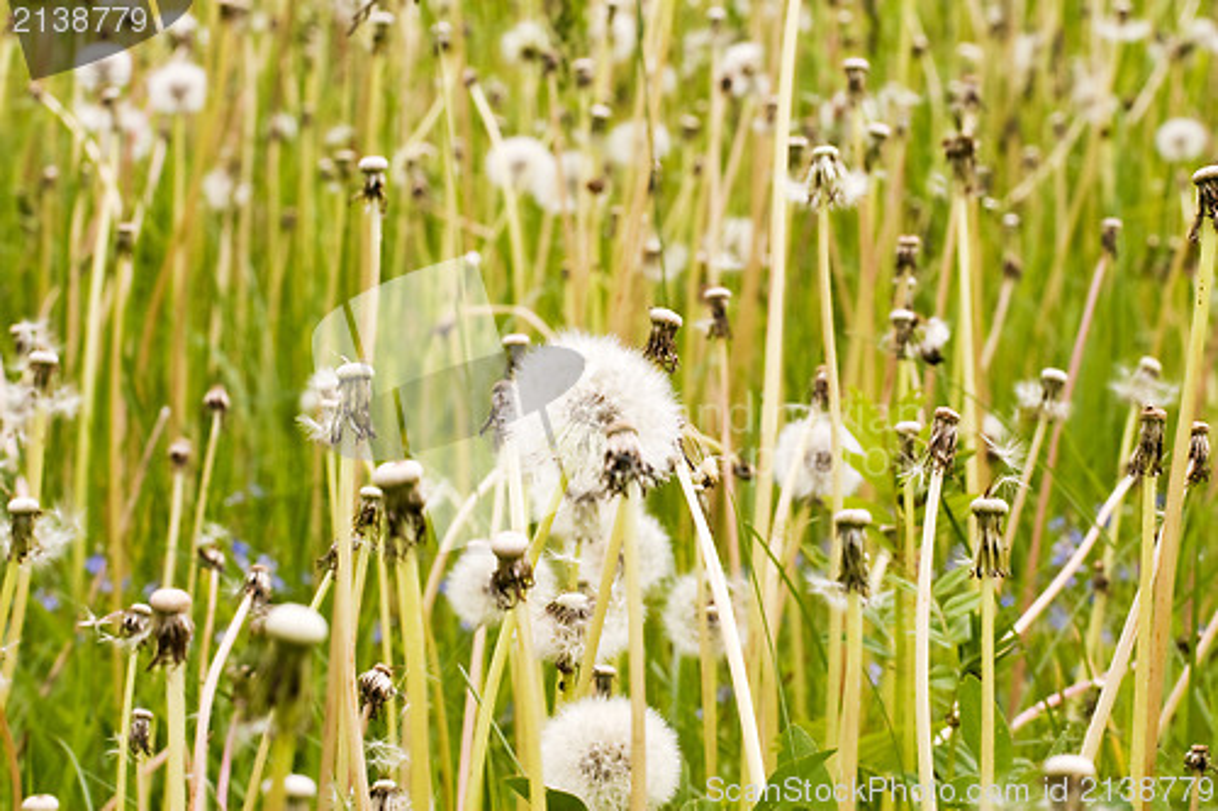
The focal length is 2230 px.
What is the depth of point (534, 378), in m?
0.68
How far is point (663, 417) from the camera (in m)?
0.65
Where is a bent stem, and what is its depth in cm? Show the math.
Location: (727, 634)
Opposite edges: (680, 463), (763, 785)
Span in pixels = sqrt((763 - 680)^2 + (785 - 463)^2) = 333 px
Actual span ≈ 9.0 cm
Depth = focal length * actual span / span in pixels = 2230 * 9.0 / 333 = 60.3 cm
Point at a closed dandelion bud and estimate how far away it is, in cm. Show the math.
Location: (288, 661)
Opposite edges: (276, 722), (298, 605)
Span in pixels = sqrt((298 - 276)^2 + (722 - 605)^2) = 119 px
Actual span ≈ 2.5 cm
Depth = focal length * actual span / span in pixels = 2230 * 2.5 / 119 = 46.8 cm
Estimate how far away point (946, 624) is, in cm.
77.9
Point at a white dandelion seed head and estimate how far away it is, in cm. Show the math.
Location: (593, 412)
Opposite edges: (507, 424), (680, 412)
Span in pixels = sqrt((680 - 507)^2 + (424 - 412)^2) = 173 px
Actual span ≈ 5.1 cm
Depth = focal length * actual span / span in pixels = 2230 * 5.1 / 173 = 65.7 cm
